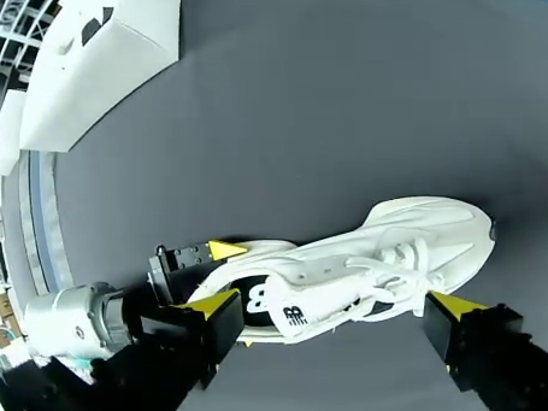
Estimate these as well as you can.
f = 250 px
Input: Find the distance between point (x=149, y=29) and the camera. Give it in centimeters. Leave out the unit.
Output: 23.5
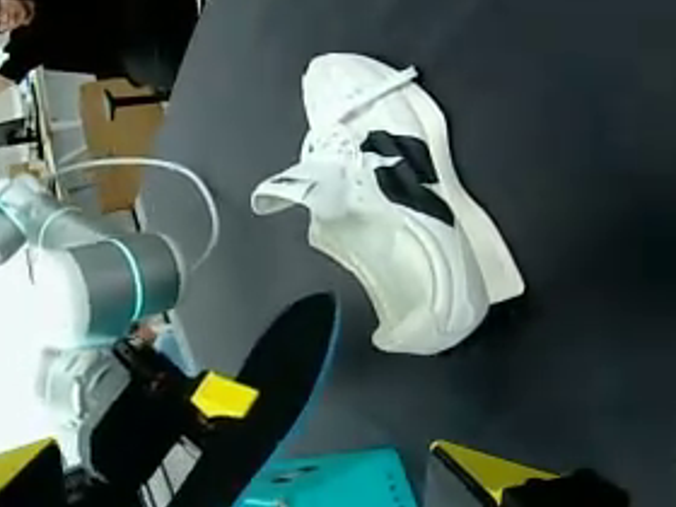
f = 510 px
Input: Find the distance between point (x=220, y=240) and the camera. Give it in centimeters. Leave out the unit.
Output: 82.8
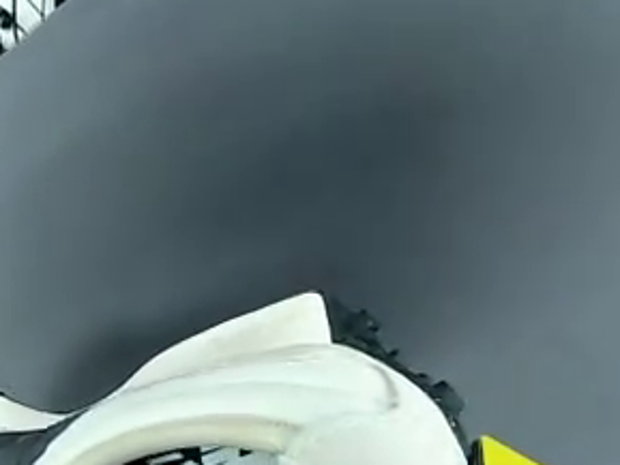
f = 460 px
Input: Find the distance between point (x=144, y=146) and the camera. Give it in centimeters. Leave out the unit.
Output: 29.8
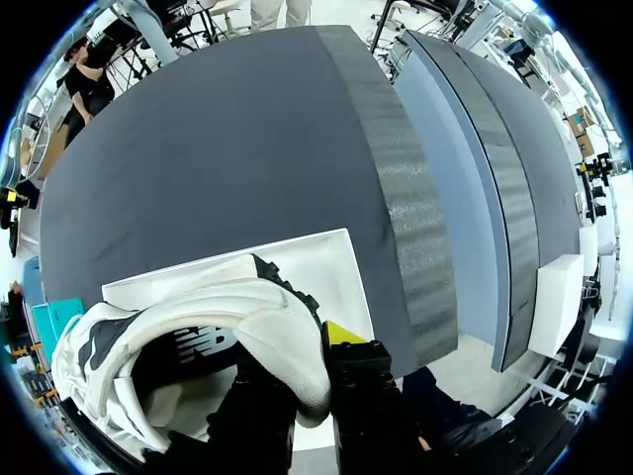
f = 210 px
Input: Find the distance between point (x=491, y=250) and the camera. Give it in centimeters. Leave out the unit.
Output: 45.2
